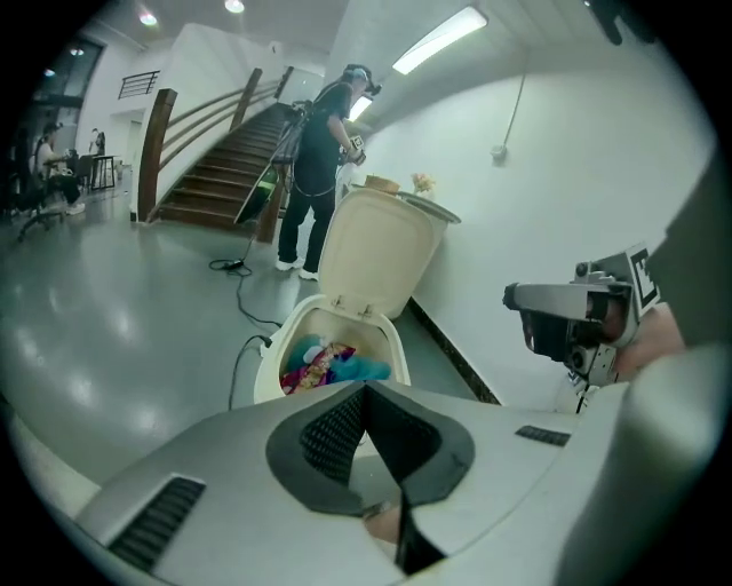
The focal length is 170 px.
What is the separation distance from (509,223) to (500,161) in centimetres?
47.9

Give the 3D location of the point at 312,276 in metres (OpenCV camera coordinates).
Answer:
(-0.414, -0.121, 1.277)

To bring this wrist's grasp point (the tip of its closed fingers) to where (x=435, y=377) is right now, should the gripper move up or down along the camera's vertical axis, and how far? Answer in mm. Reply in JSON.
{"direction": "down", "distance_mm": 426}

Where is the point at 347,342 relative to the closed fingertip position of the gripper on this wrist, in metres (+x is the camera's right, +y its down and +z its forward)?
(-0.058, 0.071, 0.304)

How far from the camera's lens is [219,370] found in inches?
18.74

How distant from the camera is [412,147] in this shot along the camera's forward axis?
1.708 m

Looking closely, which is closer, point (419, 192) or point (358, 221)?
point (358, 221)

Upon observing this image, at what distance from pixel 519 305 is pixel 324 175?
3.781 ft

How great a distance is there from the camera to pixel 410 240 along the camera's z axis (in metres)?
0.314

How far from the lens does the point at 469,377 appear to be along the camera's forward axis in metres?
0.889

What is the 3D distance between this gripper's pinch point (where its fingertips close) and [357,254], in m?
0.258

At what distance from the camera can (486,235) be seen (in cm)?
92.6

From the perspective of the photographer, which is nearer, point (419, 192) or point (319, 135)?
point (319, 135)

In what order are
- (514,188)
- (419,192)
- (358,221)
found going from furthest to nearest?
1. (419,192)
2. (514,188)
3. (358,221)

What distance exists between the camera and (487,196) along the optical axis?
36.15 inches

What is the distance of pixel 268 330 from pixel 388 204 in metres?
0.738

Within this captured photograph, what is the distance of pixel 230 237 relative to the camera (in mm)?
1345

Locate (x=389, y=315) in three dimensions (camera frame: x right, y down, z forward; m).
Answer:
(0.151, 0.157, 1.162)

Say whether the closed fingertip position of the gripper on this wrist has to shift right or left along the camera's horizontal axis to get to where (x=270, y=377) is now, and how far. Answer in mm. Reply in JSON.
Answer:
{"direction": "left", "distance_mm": 127}

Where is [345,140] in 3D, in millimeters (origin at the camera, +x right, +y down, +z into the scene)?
(-129, -926, 846)

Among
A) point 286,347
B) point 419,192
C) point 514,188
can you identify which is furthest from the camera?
point 419,192

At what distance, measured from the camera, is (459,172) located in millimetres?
1126

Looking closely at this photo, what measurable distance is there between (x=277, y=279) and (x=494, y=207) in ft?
4.910

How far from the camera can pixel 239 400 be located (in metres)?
0.435

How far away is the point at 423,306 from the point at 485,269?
55.3 centimetres

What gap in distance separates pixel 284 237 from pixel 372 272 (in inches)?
42.66
